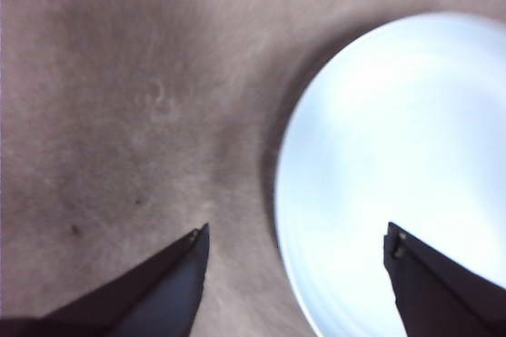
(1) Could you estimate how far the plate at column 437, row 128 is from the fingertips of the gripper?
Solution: About 13.7 cm straight-line.
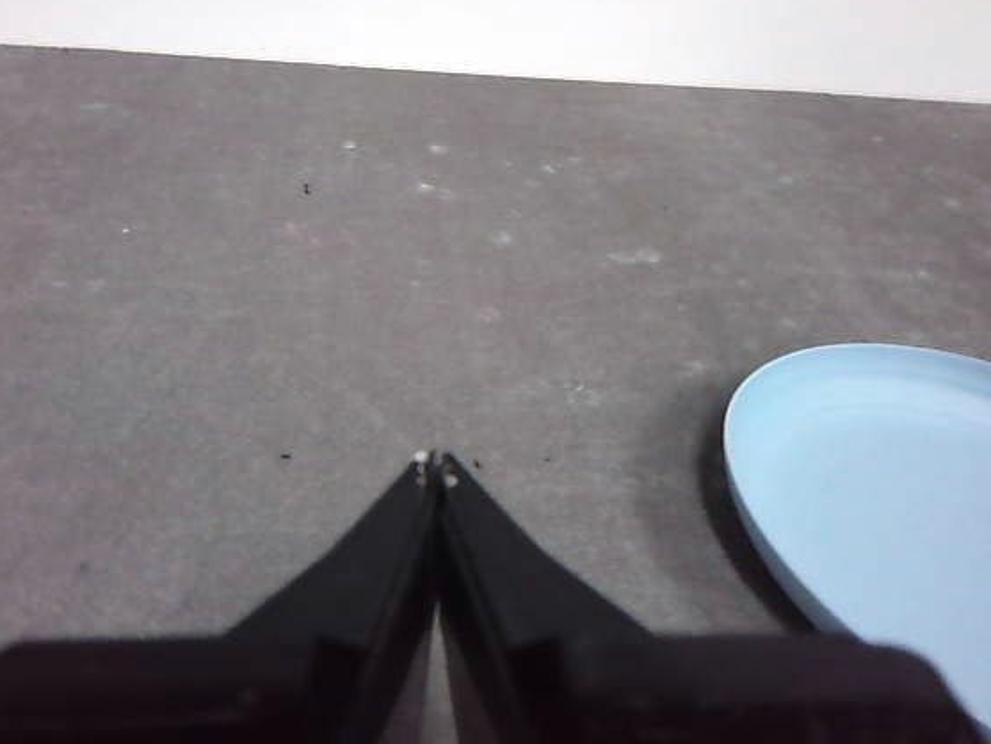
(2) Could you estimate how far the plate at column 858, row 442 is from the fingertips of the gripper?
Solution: About 26.9 cm straight-line.
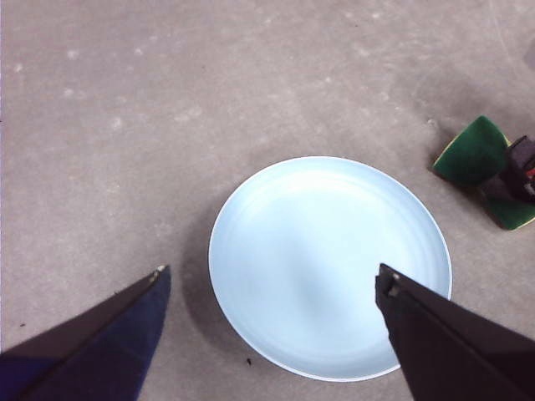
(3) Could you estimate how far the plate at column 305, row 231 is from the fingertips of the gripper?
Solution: About 22.2 cm straight-line.
